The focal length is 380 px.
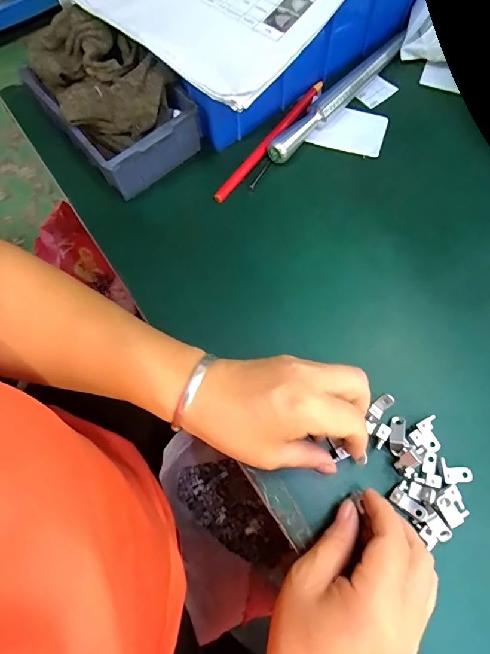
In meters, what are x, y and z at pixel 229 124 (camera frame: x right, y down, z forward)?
(-0.014, -0.189, 0.356)

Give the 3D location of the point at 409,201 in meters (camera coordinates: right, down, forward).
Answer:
(0.148, -0.113, 0.343)

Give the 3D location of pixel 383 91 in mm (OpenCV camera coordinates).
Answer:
(139, -237, 383)

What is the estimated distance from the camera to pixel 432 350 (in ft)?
1.001

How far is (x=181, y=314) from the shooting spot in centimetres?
32.4

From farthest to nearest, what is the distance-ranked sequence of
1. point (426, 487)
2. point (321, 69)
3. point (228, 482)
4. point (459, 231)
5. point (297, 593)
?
point (228, 482), point (321, 69), point (459, 231), point (426, 487), point (297, 593)

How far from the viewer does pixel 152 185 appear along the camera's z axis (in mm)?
365

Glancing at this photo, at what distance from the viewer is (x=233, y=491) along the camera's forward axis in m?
0.750

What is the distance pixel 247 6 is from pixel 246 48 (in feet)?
0.146

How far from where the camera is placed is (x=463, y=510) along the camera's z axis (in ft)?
0.851

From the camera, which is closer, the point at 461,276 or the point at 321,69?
the point at 461,276

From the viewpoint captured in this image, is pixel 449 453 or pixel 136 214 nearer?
pixel 449 453

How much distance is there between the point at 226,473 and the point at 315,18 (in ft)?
2.369

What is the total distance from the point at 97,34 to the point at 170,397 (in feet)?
1.023

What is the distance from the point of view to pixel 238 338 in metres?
0.321

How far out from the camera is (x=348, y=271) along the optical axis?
1.065 ft

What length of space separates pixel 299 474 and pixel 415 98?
0.383 metres

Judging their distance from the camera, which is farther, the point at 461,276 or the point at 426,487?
the point at 461,276

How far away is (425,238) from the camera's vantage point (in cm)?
33.1

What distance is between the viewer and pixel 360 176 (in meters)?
0.354

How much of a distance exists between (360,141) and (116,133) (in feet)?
0.736

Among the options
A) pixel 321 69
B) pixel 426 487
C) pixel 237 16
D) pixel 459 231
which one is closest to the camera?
pixel 426 487

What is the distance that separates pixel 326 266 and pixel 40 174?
54.64 inches
